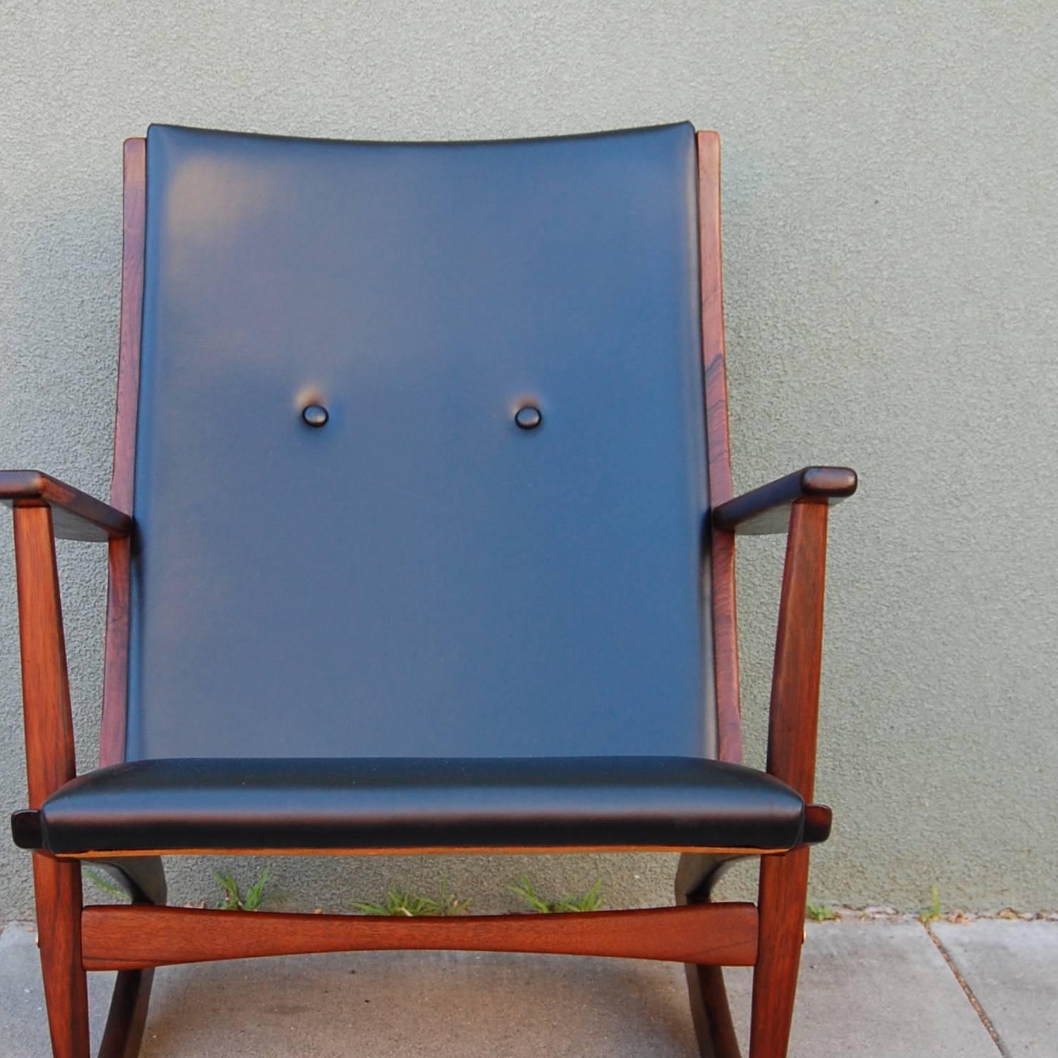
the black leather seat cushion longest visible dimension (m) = 0.6
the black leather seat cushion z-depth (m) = 1.2
